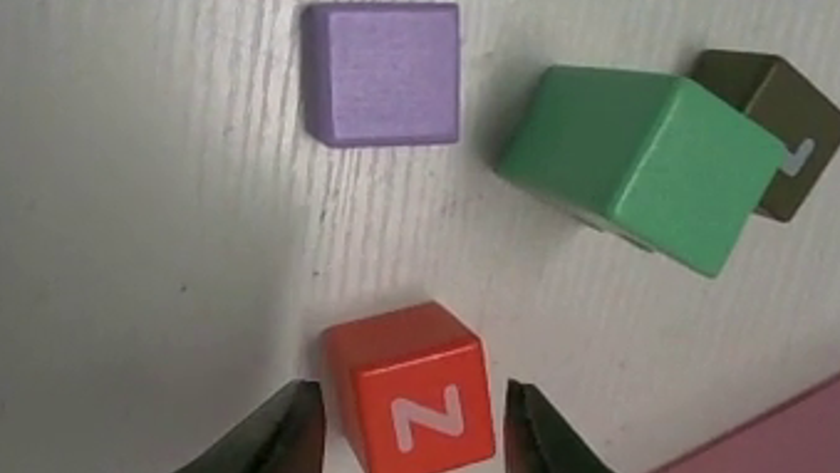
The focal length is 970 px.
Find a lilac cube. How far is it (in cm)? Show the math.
Location: (382, 63)
Edges: (305, 76), (458, 72)
Apparent span = √((458 - 305)² + (76 - 72)²) = 153 px
Real span ≈ 3.3 cm
Distance from the camera = focal length · real span / apparent span = 970 · 3.3 / 153 = 20.9 cm
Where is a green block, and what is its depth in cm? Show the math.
Location: (662, 162)
Edges: (609, 228), (682, 78)
Apparent span = √((682 - 609)² + (228 - 78)²) = 167 px
Real span ≈ 3.0 cm
Distance from the camera = focal length · real span / apparent span = 970 · 3.0 / 167 = 17.4 cm
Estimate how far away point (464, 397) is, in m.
0.213
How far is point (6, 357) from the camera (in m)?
0.209
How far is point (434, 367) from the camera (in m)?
0.209
